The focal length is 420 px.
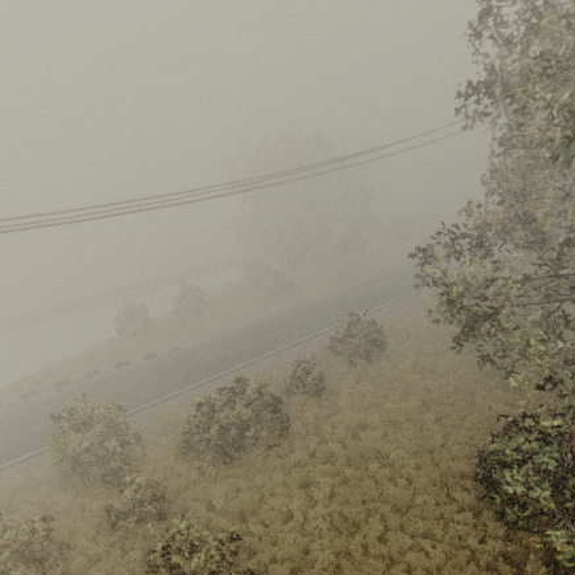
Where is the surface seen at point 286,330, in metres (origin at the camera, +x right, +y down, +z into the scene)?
(-0.07, 3.30, 31.13)

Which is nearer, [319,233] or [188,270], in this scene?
[319,233]

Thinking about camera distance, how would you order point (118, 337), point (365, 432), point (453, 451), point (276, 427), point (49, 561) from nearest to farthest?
point (49, 561)
point (453, 451)
point (365, 432)
point (276, 427)
point (118, 337)

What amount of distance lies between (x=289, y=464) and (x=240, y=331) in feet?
57.5

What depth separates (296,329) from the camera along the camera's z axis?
102 feet

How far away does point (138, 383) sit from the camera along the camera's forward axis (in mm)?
26053

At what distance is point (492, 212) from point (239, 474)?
12621 millimetres

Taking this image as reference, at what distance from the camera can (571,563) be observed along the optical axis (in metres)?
9.30

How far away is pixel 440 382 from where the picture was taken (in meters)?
20.3

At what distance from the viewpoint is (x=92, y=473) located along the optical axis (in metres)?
17.1

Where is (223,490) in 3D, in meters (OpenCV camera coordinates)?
(-2.37, 7.53, 14.78)

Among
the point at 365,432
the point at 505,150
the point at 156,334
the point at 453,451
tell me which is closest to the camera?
the point at 505,150

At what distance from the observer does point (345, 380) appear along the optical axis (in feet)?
72.3

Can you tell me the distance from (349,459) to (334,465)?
26.5 inches

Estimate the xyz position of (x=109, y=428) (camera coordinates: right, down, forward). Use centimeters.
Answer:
(-737, 585, 1670)

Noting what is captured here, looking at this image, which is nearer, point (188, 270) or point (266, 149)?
point (266, 149)

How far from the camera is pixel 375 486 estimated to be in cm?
1449

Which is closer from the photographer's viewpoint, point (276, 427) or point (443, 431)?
point (443, 431)

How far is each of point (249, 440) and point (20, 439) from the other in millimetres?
13695

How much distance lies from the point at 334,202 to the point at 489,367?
31.6 m

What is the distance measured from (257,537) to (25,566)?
7.17m

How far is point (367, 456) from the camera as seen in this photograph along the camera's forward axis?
1562 centimetres
